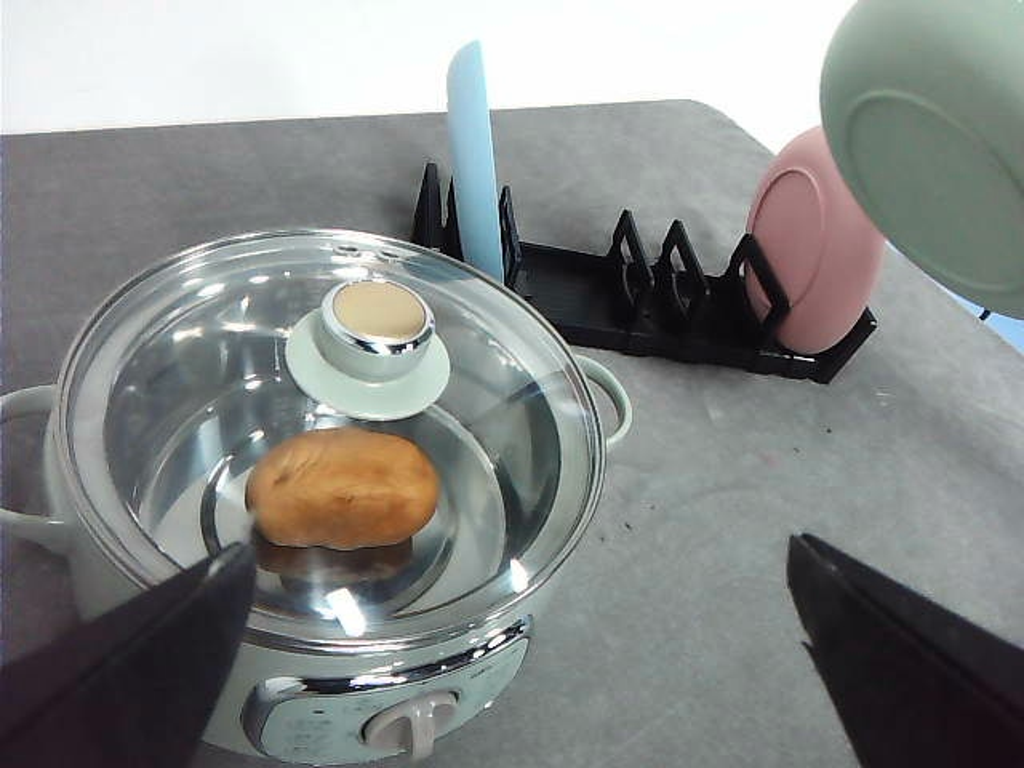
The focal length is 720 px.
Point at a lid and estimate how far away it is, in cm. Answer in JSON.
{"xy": [183, 383], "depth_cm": 37.6}
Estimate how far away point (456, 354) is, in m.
0.430
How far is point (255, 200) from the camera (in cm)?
64.4
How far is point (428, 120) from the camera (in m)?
0.841
